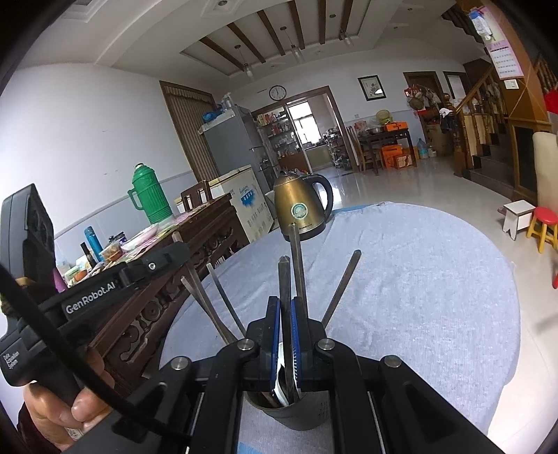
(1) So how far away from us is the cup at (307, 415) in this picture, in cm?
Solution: 17.1 cm
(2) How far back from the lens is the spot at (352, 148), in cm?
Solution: 391.9 cm
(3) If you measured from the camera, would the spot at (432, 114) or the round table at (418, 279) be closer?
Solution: the round table at (418, 279)
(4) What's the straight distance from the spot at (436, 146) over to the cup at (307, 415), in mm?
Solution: 4999 mm
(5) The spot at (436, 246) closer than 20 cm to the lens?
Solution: nope
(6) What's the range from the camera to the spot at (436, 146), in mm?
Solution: 3274 mm
